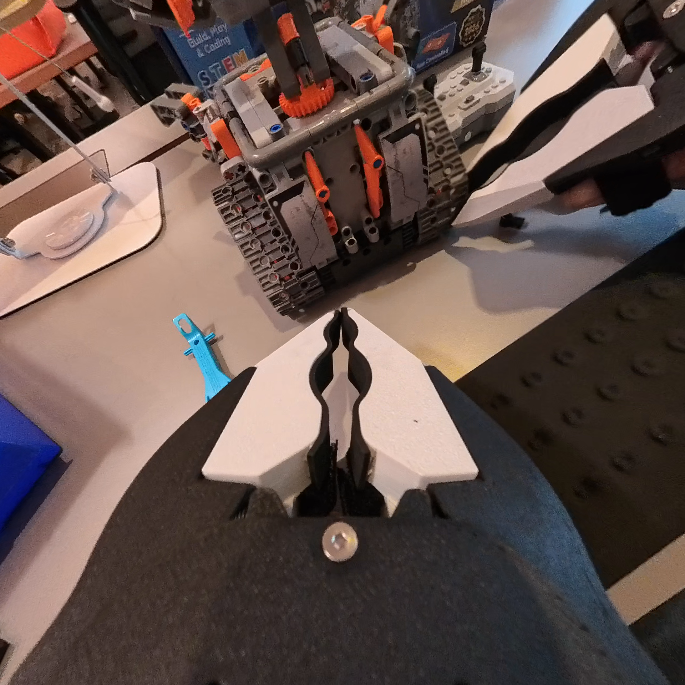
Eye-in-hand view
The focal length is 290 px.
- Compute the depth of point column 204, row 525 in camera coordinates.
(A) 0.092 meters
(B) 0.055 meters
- (B)
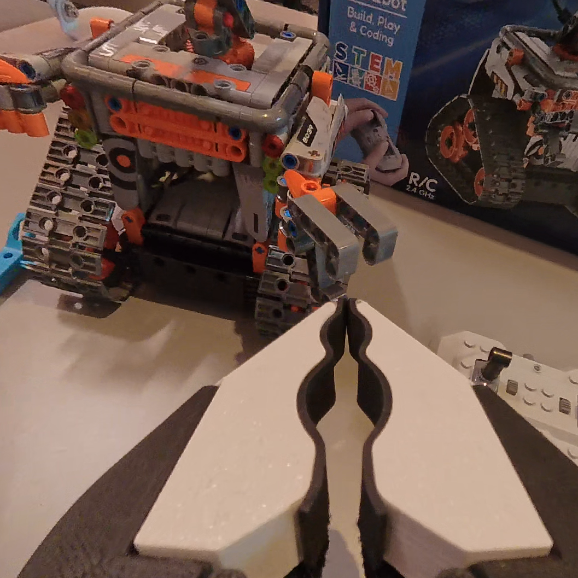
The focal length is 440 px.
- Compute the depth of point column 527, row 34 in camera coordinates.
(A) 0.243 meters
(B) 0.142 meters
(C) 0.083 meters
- (A)
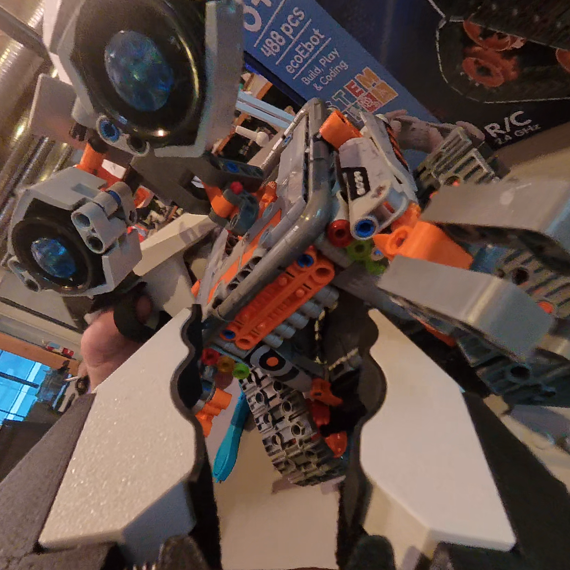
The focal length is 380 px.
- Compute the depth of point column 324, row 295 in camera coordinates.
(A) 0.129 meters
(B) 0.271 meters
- (A)
